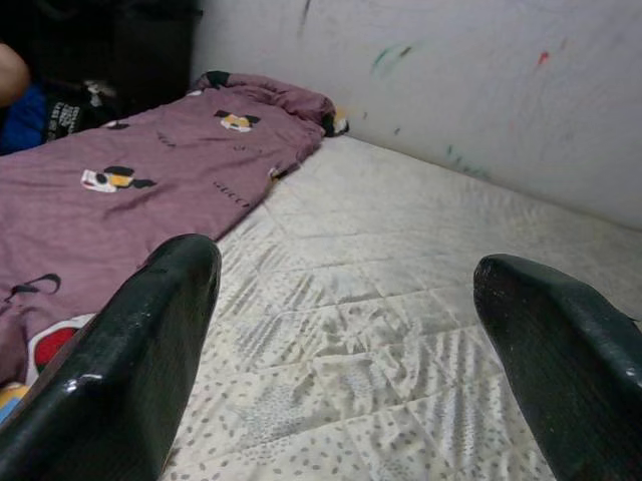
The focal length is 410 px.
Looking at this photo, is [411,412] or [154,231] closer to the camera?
[411,412]

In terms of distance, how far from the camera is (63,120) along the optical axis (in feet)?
4.051

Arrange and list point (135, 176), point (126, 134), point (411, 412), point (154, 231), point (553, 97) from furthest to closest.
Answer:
point (553, 97) > point (126, 134) > point (135, 176) > point (154, 231) > point (411, 412)

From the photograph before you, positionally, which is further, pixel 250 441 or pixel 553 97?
pixel 553 97

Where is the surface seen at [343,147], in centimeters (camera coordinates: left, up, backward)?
(-6.7, 28.4, -125.2)

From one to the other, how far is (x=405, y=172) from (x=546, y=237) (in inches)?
16.30

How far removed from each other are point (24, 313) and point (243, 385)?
264mm

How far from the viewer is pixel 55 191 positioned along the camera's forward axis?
710 millimetres

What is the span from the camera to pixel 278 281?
0.667 meters

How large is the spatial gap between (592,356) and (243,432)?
0.447 m

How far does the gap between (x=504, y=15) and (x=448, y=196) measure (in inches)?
20.68

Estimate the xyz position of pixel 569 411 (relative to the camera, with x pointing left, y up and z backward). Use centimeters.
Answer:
(-4.1, -2.8, -6.6)

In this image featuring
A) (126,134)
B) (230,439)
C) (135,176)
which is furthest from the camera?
(126,134)

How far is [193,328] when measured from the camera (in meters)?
0.084

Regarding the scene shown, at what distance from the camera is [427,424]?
50.2cm

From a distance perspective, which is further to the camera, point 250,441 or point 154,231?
point 154,231

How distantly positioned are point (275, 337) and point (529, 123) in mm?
1057

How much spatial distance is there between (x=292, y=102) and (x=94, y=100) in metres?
0.593

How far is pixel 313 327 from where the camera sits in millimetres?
597

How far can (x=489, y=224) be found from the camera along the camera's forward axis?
40.09 inches

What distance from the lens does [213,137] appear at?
3.387 ft

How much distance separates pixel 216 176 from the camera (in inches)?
34.04

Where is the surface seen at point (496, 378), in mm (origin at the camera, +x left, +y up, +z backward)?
(-255, -203, -591)
